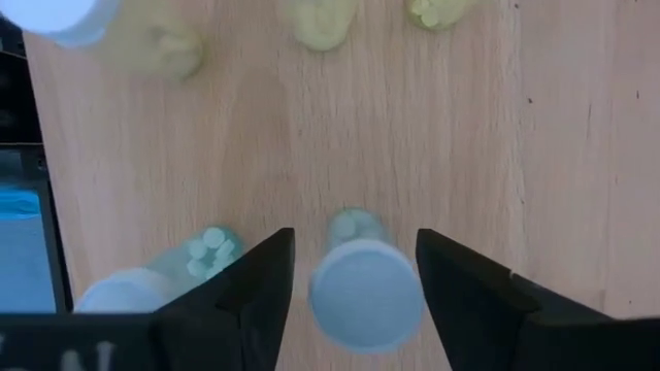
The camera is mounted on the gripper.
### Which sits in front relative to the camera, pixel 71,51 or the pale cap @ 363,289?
The nearer one is the pale cap @ 363,289.

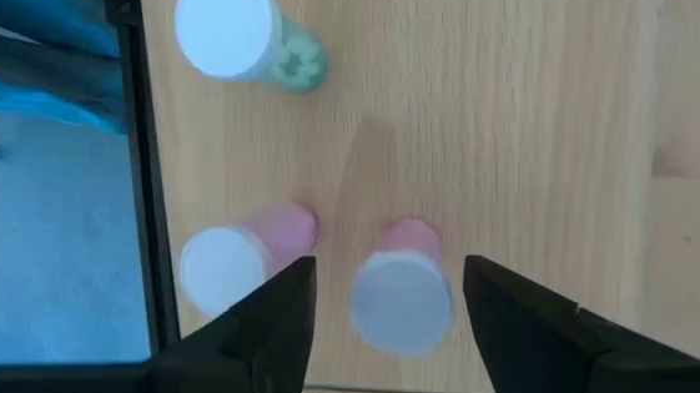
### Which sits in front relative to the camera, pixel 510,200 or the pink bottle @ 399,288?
The nearer one is the pink bottle @ 399,288.

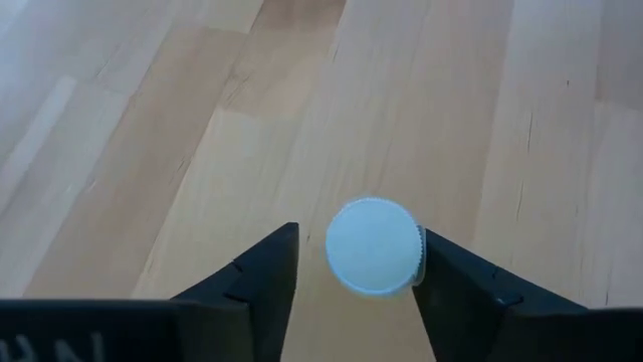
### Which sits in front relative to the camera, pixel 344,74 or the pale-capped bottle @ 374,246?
The nearer one is the pale-capped bottle @ 374,246.

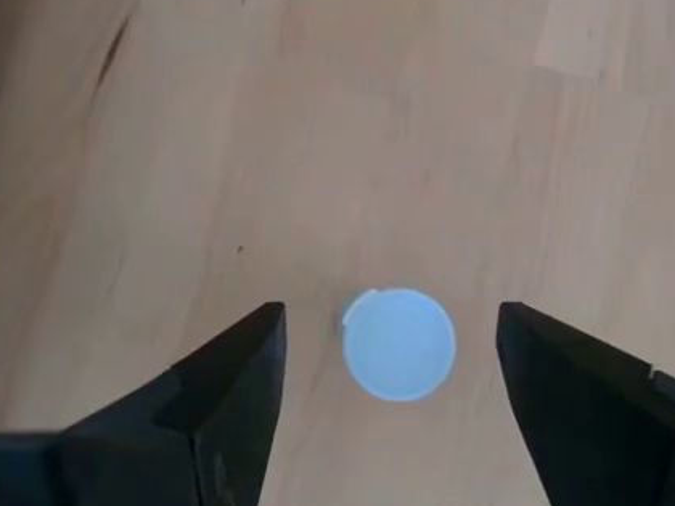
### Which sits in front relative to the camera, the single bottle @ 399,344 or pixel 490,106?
The nearer one is the single bottle @ 399,344.

